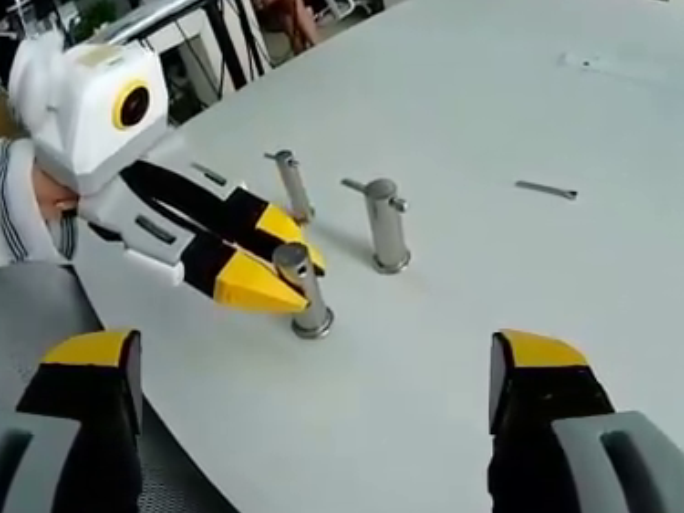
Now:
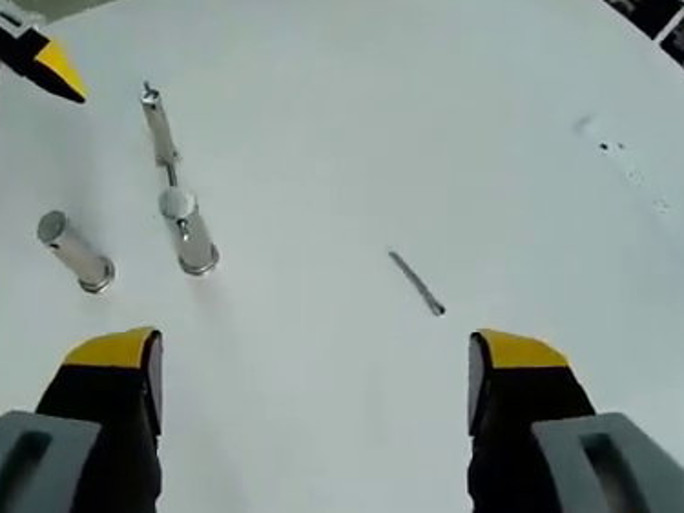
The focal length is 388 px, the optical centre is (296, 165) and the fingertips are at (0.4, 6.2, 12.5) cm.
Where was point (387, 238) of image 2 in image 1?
[504, 177]
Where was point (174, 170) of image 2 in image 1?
[311, 225]
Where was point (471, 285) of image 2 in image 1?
[577, 172]
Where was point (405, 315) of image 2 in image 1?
[554, 213]
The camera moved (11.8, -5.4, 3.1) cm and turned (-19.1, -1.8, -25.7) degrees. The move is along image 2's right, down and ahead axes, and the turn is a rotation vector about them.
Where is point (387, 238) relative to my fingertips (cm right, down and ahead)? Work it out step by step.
In image 1: (504, 177)
Lens distortion: too large to triangulate
Depth: about 24.9 cm
Right of the camera: about 6.0 cm
Down from the camera: about 4.8 cm
From the fingertips = (right, down, depth) - fingertips = (6.0, 4.8, 24.9) - (0.4, 6.2, 12.5) = (5.6, -1.4, 12.4) cm
Would the fingertips close on that exact spot? no
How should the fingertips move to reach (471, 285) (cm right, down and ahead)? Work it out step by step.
In image 1: (577, 172)
Lens distortion: too large to triangulate
Depth: about 22.7 cm
Right of the camera: about 11.4 cm
Down from the camera: about 7.8 cm
From the fingertips = (right, down, depth) - fingertips = (11.4, 7.8, 22.7) - (0.4, 6.2, 12.5) = (11.0, 1.6, 10.2) cm
Would the fingertips close on that exact spot? no
